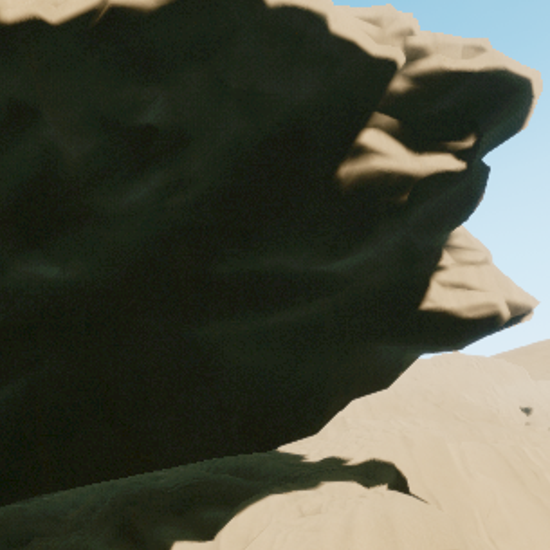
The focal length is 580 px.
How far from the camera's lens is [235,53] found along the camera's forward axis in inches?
325

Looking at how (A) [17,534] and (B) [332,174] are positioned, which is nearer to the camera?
(B) [332,174]

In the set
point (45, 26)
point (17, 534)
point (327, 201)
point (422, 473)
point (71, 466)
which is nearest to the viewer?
point (45, 26)

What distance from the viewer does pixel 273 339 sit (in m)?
12.2

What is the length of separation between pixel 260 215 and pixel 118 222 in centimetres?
247

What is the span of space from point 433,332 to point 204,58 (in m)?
7.84

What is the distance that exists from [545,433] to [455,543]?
1004 inches

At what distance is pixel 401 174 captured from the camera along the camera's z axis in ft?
34.4

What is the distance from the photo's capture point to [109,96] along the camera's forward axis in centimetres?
783

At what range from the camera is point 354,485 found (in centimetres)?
1276

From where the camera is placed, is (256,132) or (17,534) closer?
(256,132)

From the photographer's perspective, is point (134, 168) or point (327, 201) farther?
point (327, 201)

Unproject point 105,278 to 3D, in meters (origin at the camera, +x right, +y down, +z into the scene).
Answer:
(-3.18, 0.05, 10.52)

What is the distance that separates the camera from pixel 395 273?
40.7ft

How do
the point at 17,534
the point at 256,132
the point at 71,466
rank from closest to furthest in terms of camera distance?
the point at 256,132 < the point at 71,466 < the point at 17,534

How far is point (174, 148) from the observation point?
8892 millimetres

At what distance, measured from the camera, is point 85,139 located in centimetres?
832

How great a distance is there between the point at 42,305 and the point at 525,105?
10.1 metres

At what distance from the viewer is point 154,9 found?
721cm

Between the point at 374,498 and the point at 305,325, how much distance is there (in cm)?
356

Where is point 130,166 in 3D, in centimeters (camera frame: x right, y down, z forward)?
(-229, -173, 878)

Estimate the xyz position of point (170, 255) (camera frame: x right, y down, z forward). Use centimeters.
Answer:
(-194, -39, 1048)

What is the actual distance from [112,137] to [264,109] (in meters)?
2.54
